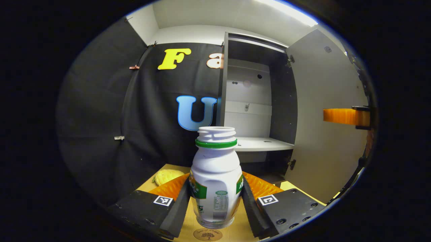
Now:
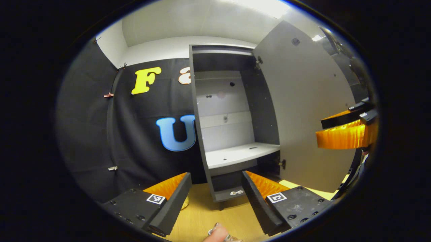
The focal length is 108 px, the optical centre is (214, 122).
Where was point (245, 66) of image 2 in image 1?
[275, 62]
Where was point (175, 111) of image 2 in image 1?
[197, 91]
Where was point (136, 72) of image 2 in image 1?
[166, 50]
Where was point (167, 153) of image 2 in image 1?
[180, 130]
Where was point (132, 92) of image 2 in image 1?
[159, 67]
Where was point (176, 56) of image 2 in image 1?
[207, 42]
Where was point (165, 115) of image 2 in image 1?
[187, 93]
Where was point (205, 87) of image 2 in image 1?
[233, 74]
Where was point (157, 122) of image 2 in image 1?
[178, 98]
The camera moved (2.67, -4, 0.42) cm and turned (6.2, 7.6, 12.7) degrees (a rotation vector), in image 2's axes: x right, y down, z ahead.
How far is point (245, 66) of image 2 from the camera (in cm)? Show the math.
Same point in image 1: (275, 62)
Lens distortion: too large to triangulate
Estimated depth ≈ 62.7 cm
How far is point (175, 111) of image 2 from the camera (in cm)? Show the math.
Same point in image 1: (197, 91)
Lens distortion: too large to triangulate
Estimated depth ≈ 81.7 cm
